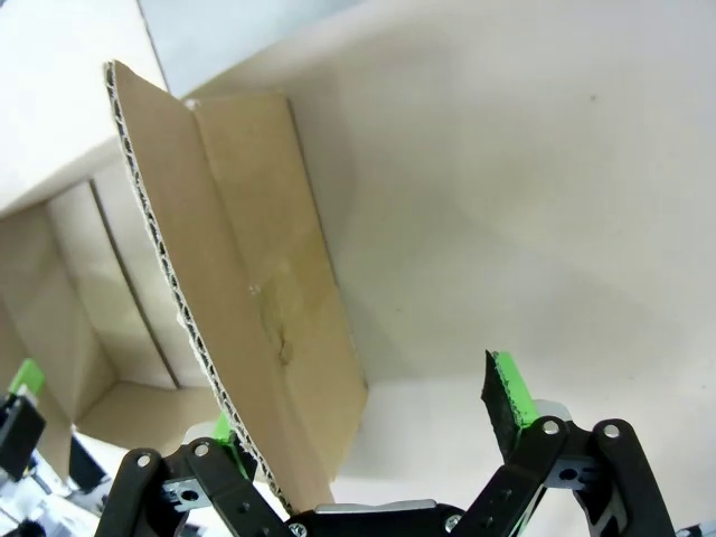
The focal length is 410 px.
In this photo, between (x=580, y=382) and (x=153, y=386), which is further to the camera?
(x=153, y=386)

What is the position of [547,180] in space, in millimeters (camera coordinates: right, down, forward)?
(113, -59, 221)

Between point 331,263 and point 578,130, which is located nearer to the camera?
point 578,130

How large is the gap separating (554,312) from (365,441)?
21.2 centimetres

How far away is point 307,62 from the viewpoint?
0.230m

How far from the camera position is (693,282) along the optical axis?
0.211 metres

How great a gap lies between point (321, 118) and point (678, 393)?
34.4 cm

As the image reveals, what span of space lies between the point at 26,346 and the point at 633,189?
543 mm

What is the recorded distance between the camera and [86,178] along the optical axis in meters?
0.319

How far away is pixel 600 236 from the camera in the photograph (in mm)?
224

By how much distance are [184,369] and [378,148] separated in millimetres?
305

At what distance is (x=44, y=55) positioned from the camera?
27.7 cm

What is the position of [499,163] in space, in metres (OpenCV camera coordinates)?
(0.084, -0.068, 0.225)

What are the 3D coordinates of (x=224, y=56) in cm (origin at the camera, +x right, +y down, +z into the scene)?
(-9.3, -15.3, 24.1)

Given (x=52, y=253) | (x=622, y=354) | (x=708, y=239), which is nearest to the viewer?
(x=708, y=239)

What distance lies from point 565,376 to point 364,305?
0.162 m

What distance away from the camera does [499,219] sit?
240 millimetres

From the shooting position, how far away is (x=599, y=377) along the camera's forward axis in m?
0.264

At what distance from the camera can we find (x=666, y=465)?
0.914ft

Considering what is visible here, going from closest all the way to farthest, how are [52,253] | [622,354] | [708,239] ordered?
[708,239]
[622,354]
[52,253]

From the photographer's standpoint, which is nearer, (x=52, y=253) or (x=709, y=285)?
(x=709, y=285)

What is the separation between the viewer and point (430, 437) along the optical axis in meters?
0.338

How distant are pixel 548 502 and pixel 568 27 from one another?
1.345 feet
